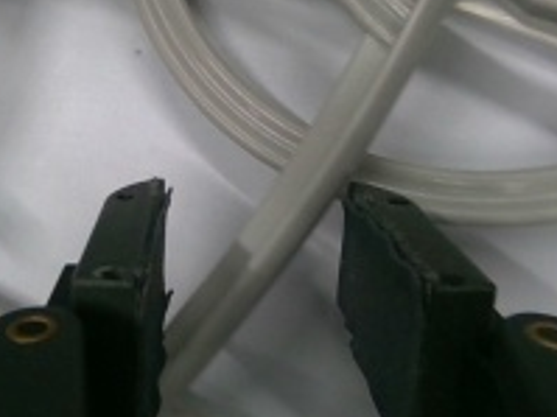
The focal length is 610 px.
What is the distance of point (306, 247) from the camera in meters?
0.123

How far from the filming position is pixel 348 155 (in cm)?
10.8

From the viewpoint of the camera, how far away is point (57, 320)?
0.219 feet

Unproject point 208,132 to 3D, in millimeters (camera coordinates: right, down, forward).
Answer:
(-15, -16, 129)

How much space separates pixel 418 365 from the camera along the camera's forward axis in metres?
0.074

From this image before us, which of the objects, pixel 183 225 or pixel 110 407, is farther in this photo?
pixel 183 225

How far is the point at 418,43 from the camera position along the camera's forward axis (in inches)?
4.45

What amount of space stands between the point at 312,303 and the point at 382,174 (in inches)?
1.12

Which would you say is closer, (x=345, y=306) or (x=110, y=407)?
(x=110, y=407)

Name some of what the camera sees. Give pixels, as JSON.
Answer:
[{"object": "hanger bar", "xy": [331, 146]}]

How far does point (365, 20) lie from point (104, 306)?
0.072 meters

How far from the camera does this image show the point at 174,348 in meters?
0.113

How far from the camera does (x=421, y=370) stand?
74 mm

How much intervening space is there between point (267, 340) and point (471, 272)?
54mm

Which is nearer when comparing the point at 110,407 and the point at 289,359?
the point at 110,407

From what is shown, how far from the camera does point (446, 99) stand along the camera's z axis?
0.129 meters

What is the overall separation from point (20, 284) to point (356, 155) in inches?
2.90

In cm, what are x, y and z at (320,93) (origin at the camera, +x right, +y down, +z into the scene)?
(0.8, -2.4, 13.0)
